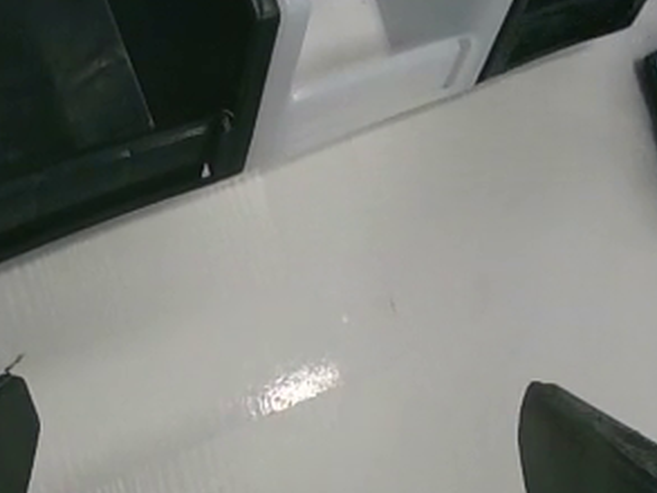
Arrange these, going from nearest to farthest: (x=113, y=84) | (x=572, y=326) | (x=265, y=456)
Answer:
(x=113, y=84) < (x=265, y=456) < (x=572, y=326)

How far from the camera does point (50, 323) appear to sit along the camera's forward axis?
285mm

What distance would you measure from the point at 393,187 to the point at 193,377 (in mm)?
123

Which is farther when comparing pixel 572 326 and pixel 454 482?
pixel 572 326

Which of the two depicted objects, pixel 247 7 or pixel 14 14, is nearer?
pixel 247 7

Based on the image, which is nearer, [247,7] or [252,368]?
[247,7]

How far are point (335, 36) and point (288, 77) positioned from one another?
9.7 cm

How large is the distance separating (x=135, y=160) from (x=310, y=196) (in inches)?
4.08

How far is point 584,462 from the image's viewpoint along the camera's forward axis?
4.45 inches

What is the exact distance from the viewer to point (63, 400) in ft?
0.936

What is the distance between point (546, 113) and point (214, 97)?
217 mm

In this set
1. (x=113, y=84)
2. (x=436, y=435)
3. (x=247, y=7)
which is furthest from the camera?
(x=436, y=435)

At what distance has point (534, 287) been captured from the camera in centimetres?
42.5

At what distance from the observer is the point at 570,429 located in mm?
119

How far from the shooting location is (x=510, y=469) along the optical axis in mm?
405

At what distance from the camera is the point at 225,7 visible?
0.850 ft

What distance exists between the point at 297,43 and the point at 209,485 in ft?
0.519

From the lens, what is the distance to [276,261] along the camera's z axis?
0.340m

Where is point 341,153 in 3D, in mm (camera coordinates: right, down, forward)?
(5, -38, 363)

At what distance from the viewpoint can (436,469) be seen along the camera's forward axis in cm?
37.9

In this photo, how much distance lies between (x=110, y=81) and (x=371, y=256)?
128 mm

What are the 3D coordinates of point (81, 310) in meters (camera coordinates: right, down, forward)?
(-0.083, 0.022, 0.292)

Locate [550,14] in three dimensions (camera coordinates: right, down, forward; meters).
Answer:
(0.094, -0.098, 0.380)
